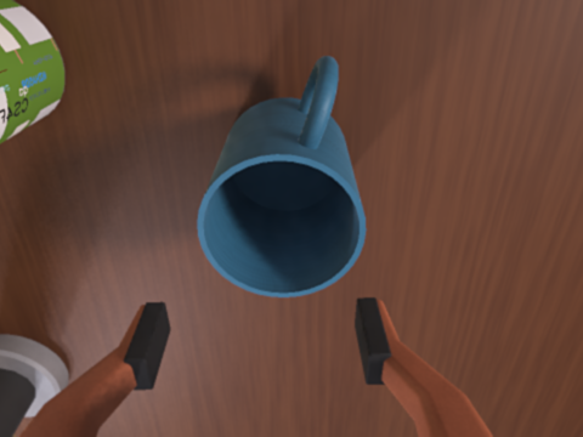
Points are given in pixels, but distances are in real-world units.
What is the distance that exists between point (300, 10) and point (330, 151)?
3.57 inches

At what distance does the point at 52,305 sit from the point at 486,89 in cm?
36.5

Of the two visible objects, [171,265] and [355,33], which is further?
[171,265]

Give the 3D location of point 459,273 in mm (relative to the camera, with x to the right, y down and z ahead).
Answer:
(131, 43, 340)

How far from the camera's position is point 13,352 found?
368mm

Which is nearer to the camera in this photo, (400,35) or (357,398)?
(400,35)

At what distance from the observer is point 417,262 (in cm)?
33.5

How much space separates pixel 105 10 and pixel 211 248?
0.151 meters

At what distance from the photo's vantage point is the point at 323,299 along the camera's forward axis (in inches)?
13.98

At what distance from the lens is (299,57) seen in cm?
26.0

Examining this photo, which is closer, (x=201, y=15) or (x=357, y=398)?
(x=201, y=15)

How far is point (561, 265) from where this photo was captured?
33.5 centimetres

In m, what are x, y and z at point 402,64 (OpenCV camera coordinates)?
(0.066, -0.092, 0.261)

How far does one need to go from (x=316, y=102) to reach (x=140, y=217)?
18.0cm

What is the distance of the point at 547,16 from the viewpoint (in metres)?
0.247

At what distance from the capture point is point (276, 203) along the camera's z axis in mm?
306

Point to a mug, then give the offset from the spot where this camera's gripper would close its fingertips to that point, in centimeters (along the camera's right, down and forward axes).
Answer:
(284,203), offset (0.6, -4.6, 14.5)

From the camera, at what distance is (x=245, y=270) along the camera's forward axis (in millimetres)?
240
